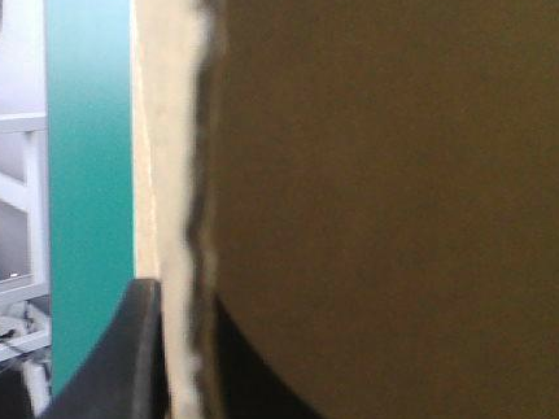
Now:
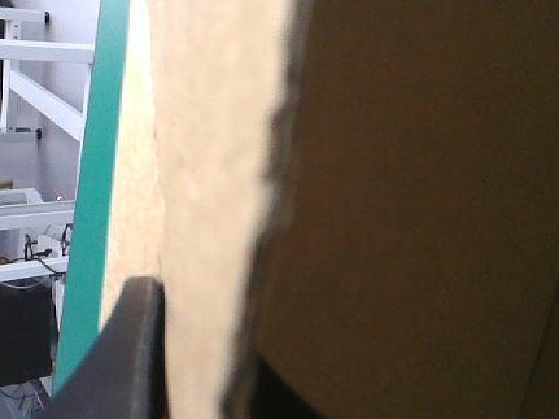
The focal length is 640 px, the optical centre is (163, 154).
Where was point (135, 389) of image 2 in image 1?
on the gripper
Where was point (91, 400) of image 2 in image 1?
on the gripper
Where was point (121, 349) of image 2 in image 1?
on the gripper
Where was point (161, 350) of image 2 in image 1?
on the gripper
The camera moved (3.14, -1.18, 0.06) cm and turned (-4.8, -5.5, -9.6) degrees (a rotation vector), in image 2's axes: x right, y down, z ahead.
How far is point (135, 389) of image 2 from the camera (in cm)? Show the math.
In image 1: it moves with the camera, so can't triangulate
Estimated depth ≈ 7.9 cm
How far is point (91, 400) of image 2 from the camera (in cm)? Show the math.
In image 1: it moves with the camera, so can't triangulate
Estimated depth ≈ 7.7 cm
